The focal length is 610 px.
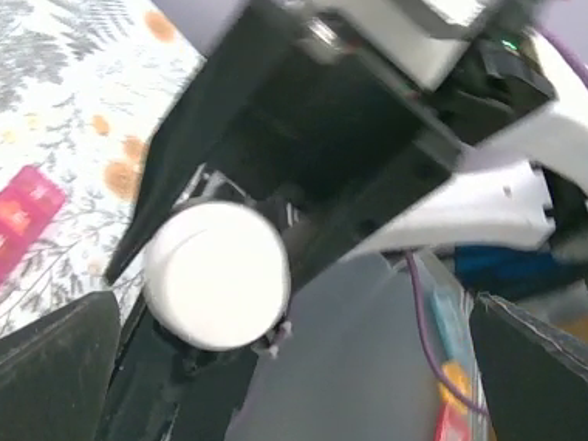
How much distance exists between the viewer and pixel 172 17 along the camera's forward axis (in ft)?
2.395

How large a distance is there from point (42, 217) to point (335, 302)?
38.0cm

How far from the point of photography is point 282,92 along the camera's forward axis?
0.793 feet

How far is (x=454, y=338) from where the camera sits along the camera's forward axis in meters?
0.900

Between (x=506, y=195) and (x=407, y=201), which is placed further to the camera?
(x=506, y=195)

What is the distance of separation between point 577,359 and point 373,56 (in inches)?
6.08

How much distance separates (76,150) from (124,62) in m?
0.132

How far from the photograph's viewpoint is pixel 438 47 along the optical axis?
22.0cm

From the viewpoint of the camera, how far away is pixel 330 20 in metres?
0.224

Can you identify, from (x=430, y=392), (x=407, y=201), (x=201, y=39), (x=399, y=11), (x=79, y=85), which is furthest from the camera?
(x=430, y=392)

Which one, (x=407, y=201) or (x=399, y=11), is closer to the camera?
(x=399, y=11)

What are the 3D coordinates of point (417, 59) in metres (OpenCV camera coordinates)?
(0.045, -0.059, 0.224)

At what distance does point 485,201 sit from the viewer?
1.660 ft

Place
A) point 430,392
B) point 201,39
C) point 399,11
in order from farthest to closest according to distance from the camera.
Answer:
point 430,392 > point 201,39 > point 399,11

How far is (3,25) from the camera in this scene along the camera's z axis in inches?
20.48

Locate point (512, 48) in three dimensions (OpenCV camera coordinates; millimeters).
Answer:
(72, -57, 201)

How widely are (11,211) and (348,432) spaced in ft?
1.383

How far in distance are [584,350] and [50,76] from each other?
0.529m

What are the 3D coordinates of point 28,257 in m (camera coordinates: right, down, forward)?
(-0.200, 0.028, 0.457)

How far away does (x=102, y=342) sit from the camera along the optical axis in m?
0.137

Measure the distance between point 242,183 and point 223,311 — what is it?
3.86 inches

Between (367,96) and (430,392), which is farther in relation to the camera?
(430,392)

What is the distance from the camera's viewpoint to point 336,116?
0.786 ft
